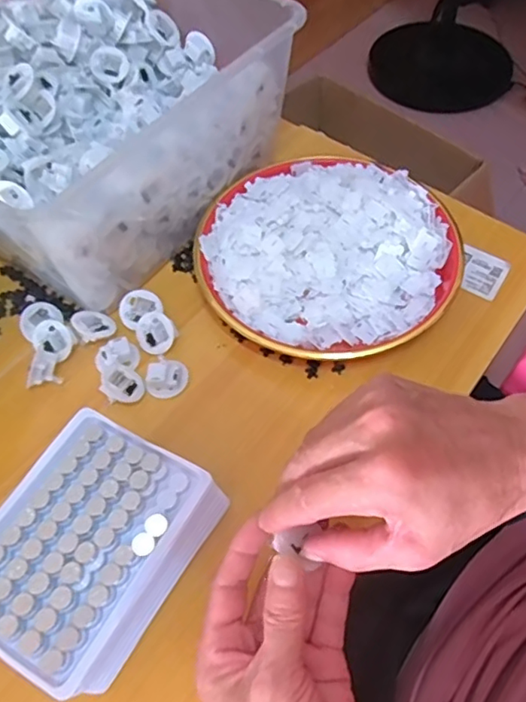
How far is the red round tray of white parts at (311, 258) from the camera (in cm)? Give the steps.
Opposite edges: (194, 258), (463, 259)
Real size ≈ 23.3 cm
Apparent size = sqrt((463 - 194)^2 + (259 - 258)^2) = 269 px
Focal length ≈ 570 px
Distance = focal length * real size / apparent size = 570 * 23.3 / 269 = 49.4 cm
